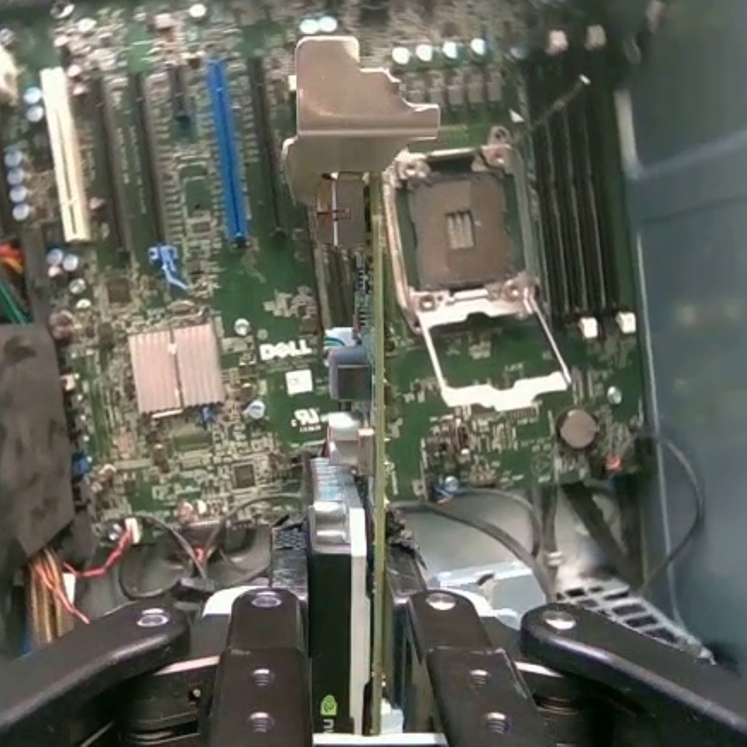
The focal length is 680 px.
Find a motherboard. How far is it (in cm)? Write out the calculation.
Pixel: (197, 293)
Opposite edges: (37, 266), (621, 201)
Size in pixels = √((621 - 37)² + (266 - 201)²) = 588 px
Actual size ≈ 30.8 cm
Depth = focal length × actual size / size in pixels = 680 × 30.8 / 588 = 35.6 cm
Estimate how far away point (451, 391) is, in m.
0.312
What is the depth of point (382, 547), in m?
0.132
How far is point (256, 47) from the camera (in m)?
0.348
